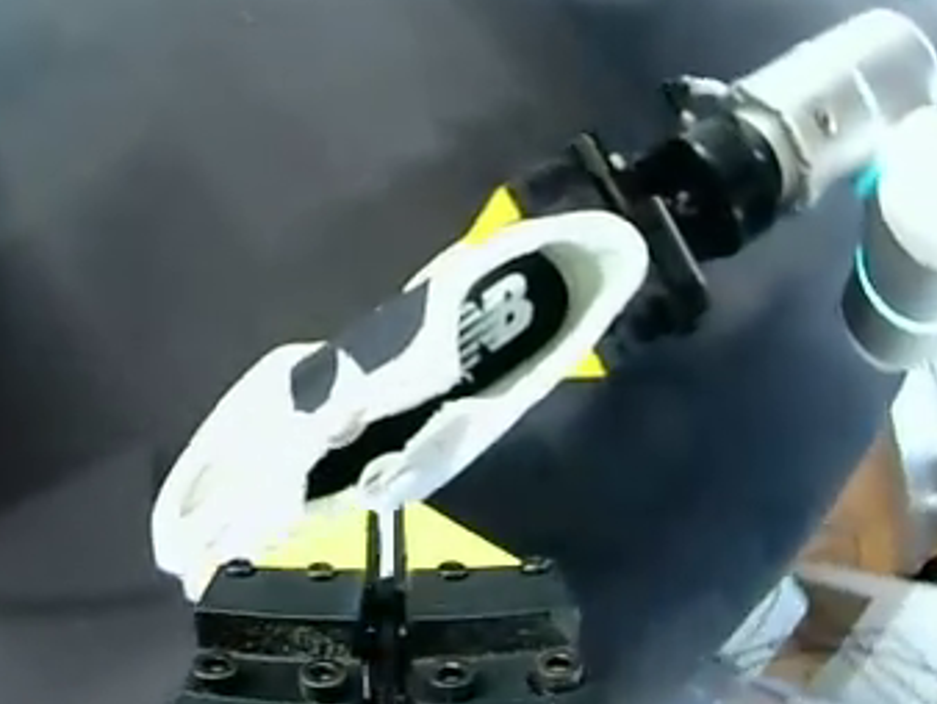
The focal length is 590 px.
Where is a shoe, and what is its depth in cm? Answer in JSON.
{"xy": [358, 419], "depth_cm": 25.4}
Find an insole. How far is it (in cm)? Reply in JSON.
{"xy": [514, 314], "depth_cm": 31.7}
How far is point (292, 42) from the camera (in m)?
0.375
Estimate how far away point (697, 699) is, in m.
0.551
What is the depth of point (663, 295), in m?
0.311
